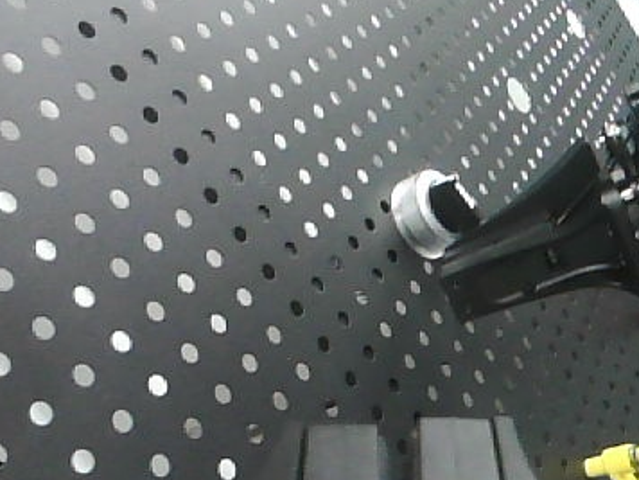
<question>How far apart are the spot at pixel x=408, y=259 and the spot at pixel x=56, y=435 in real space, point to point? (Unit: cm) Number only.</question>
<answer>18.1</answer>
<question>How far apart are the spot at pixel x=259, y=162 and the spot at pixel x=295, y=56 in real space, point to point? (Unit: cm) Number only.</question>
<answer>6.3</answer>
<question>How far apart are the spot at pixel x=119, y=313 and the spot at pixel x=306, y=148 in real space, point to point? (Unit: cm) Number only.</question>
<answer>12.1</answer>
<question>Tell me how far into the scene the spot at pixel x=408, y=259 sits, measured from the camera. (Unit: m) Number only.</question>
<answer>0.375</answer>
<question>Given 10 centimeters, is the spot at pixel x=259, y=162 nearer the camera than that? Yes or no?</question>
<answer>no</answer>
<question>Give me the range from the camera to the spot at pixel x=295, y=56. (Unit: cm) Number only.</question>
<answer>37.0</answer>
